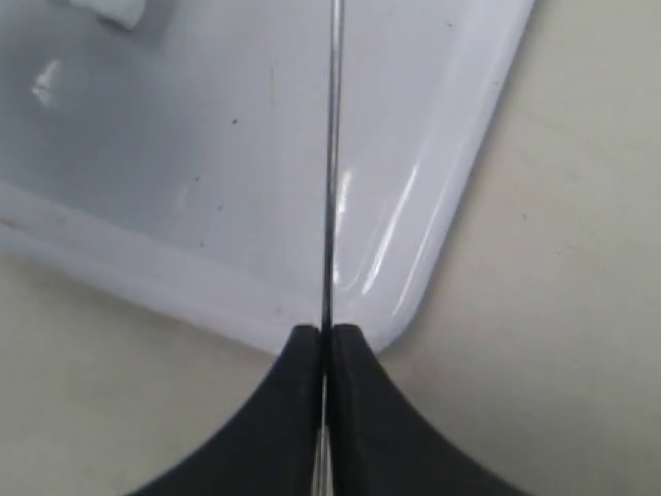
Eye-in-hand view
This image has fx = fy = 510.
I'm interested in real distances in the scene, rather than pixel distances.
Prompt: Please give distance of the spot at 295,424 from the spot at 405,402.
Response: 1.9 centimeters.

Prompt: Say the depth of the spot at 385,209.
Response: 17.4 centimeters.

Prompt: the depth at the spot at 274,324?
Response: 16.4 centimeters.

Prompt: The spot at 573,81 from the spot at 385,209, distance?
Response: 8.6 centimeters.

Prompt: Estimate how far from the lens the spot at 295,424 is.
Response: 7.6 centimeters.

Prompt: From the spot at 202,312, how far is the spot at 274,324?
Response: 2.3 centimeters.

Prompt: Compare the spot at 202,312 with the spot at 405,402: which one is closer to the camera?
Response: The spot at 405,402.

